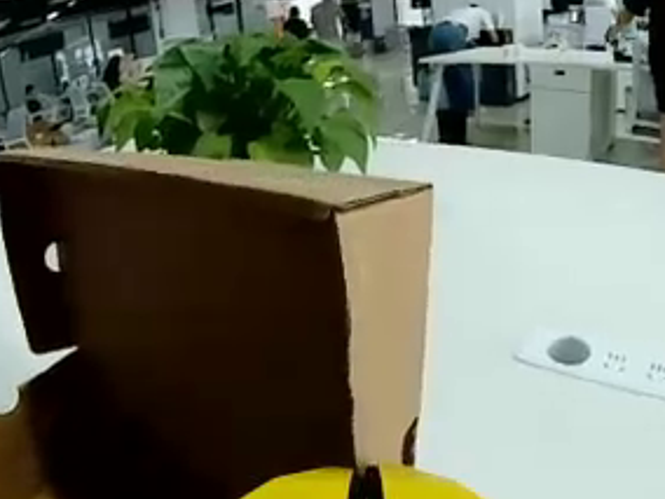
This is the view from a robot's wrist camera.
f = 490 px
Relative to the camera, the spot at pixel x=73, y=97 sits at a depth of 567.7 centimetres.
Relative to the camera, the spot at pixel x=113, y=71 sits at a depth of 543.4 centimetres.
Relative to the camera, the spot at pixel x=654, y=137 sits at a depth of 248.9 centimetres.
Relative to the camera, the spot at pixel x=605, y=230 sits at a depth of 60.4 centimetres.
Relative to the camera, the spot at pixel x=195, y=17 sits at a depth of 569.7 centimetres.
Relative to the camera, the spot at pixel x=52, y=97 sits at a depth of 569.5 centimetres.
